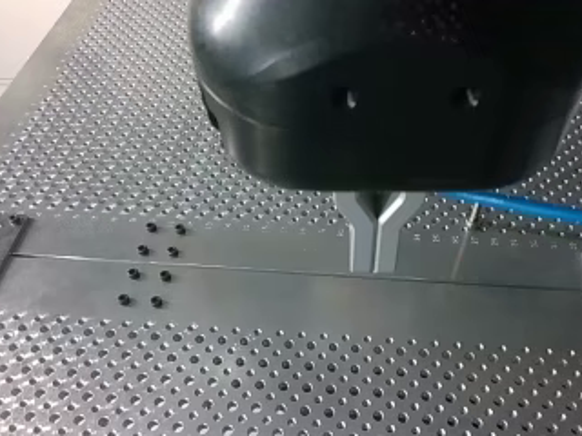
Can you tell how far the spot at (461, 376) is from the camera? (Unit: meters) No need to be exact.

About 0.46 meters.

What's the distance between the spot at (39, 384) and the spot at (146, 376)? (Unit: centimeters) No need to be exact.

It comes to 9 centimeters.

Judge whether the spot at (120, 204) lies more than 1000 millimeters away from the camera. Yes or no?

no

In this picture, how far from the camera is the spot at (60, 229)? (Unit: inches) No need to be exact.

It's about 23 inches away.

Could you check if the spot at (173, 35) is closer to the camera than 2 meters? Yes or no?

yes

